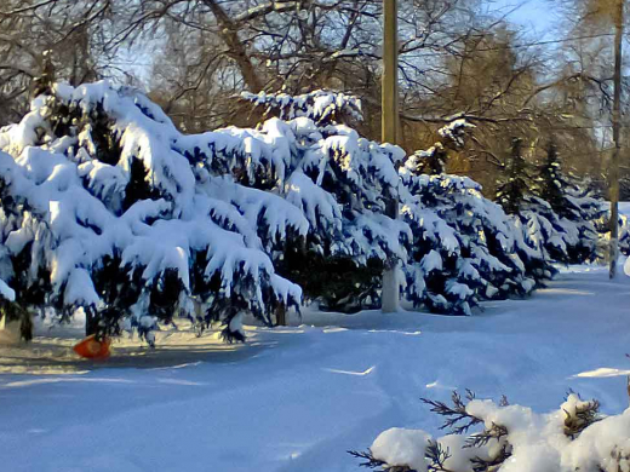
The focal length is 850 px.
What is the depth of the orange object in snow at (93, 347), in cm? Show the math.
Opposite edges: (72, 348), (110, 348)
Physical size ≈ 34.6 cm
Apparent size = 110 − 72 = 38 px
Distance = focal length × physical size ÷ apparent size = 850 × 34.6 ÷ 38 = 773.9 cm
